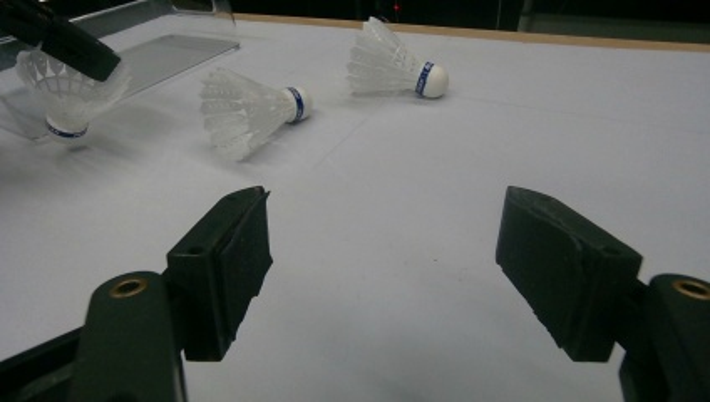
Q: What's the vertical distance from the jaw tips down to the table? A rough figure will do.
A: The tool tip's height over the table is 0.06m.
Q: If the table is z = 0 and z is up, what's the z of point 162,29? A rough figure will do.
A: Relative to the table, the height of point 162,29 is 0.04m.
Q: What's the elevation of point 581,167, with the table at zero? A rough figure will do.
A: Measured up from the table, point 581,167 is at 0.00m.
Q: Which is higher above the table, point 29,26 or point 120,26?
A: The one that's higher is point 29,26.
